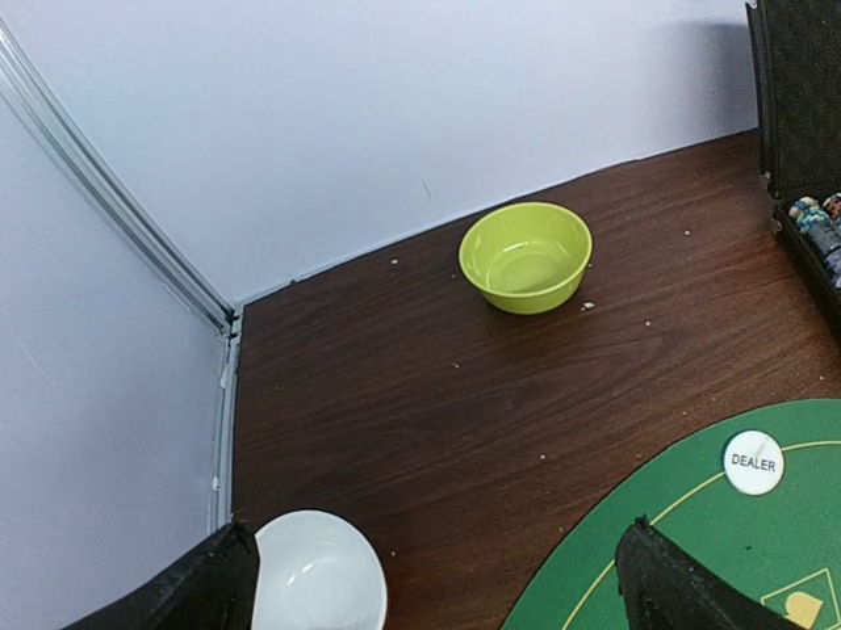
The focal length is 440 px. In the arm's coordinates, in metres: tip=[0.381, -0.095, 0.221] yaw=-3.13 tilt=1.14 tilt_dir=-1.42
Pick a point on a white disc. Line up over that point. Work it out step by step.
White disc: at (754, 462)
Going straight down, the gripper lands at: (531, 601)
Offset right in the image ≈ 0.170 m
Offset up in the image ≈ 0.064 m
Image right, in the arm's axes = (cos(yaw), sin(yaw)) = (cos(-3.13), sin(-3.13)) = (-1.000, -0.012)
Image up, in the arm's axes = (-sin(yaw), cos(yaw)) = (0.012, -1.000)
Move = offset right * image right + offset up * image up = 0.170 * (-1.000, -0.012) + 0.064 * (0.012, -1.000) = (-0.169, -0.066) m
New position = tip + move = (0.381, -0.095) + (-0.169, -0.066) = (0.212, -0.161) m
Length of the move = sqrt((-0.169)^2 + (-0.066)^2) = 0.181 m
Lined up before the move (within 0.02 m)? 0.181 >= 0.02, so no
